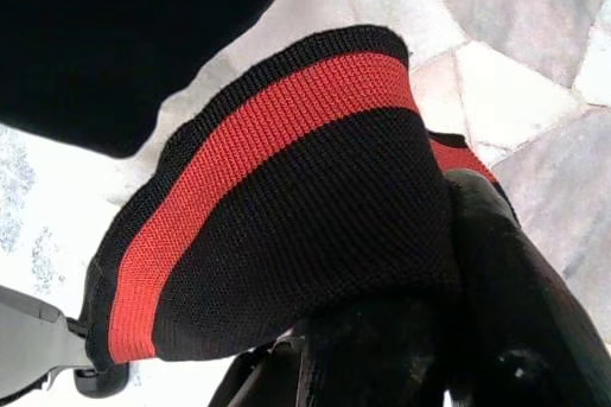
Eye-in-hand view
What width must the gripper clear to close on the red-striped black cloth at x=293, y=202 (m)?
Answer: Roughly 0.034 meters
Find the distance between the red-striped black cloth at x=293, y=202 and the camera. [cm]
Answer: Roughly 6.3 centimeters
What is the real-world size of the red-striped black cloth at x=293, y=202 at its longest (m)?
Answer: Roughly 0.082 meters
